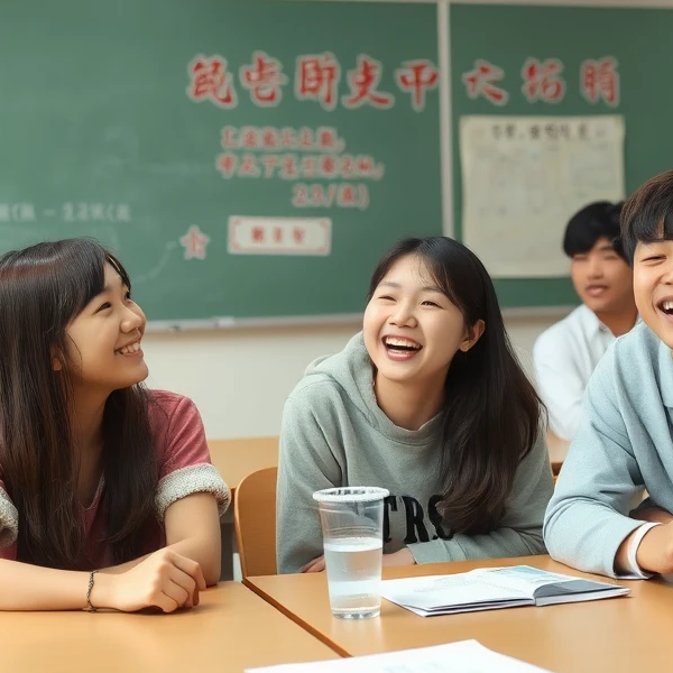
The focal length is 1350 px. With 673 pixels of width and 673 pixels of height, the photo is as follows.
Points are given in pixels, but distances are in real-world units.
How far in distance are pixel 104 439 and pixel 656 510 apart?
84cm

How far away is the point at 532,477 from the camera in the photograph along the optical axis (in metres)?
2.23

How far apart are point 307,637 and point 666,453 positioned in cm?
70

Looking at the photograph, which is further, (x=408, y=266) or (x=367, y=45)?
(x=367, y=45)

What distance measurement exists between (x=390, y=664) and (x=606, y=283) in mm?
2615

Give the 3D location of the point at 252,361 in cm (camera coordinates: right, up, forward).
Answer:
(-25, -8, 416)

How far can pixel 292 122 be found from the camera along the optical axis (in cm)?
414

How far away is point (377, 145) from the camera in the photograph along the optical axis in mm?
4209

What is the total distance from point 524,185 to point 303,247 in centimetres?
74

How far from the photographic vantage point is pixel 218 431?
13.5 feet

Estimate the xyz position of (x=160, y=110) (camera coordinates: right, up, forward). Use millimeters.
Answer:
(-518, 669, 4040)

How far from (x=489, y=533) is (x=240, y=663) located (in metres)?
0.88

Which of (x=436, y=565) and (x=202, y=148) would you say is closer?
(x=436, y=565)

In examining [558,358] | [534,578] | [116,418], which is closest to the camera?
[534,578]

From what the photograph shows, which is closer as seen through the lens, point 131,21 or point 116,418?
point 116,418

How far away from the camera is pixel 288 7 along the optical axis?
4.11m

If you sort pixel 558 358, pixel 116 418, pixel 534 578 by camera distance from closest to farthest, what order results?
pixel 534 578 < pixel 116 418 < pixel 558 358

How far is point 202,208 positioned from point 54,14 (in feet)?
2.27

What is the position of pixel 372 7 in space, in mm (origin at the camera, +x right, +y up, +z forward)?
(113, 1017, 4173)

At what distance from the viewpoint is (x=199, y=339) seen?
13.5 ft

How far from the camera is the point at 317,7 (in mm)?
4133

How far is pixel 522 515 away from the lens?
2.21 m

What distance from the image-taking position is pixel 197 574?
5.57 feet
